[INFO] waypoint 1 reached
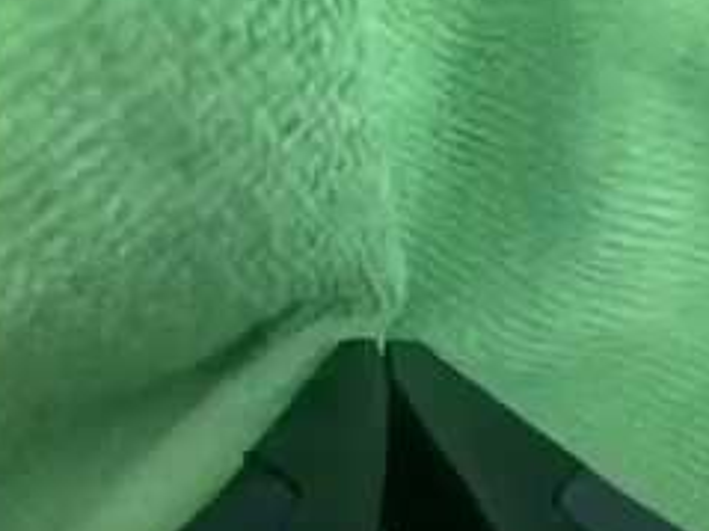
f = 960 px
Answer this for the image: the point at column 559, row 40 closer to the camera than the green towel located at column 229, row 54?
No.
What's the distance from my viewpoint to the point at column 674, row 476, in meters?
~0.132 metres.
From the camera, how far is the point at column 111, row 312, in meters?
~0.099 metres.
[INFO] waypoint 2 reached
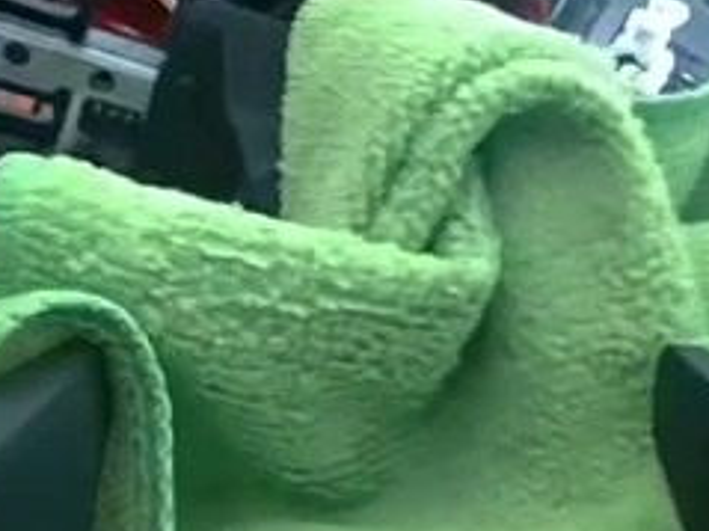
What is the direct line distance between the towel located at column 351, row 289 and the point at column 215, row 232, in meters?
~0.016 metres.
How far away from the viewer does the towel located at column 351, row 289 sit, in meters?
~0.103 metres.
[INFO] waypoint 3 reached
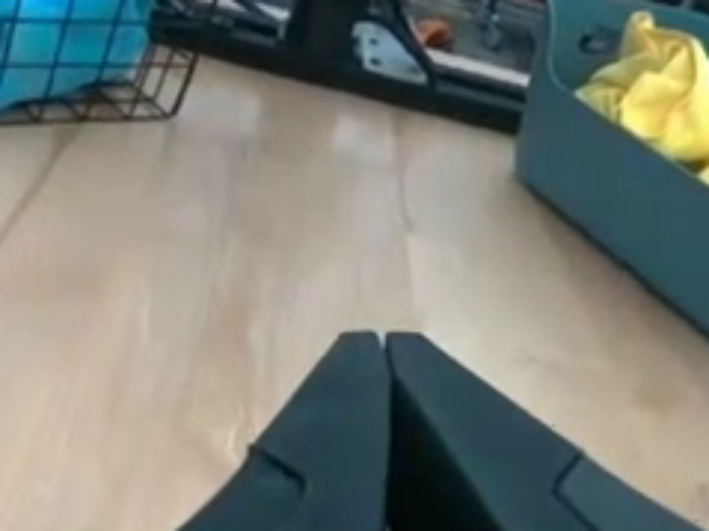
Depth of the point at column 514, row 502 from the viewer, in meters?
~0.070 metres.
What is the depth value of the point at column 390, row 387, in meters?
~0.091 metres.
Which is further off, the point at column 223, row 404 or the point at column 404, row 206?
The point at column 404, row 206.
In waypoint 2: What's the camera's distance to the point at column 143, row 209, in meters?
~0.105 metres.
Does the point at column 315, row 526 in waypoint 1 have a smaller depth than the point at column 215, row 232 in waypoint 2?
Yes.
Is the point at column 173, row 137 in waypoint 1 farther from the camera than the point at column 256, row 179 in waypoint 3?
No.
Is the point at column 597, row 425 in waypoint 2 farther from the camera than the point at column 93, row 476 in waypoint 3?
No.
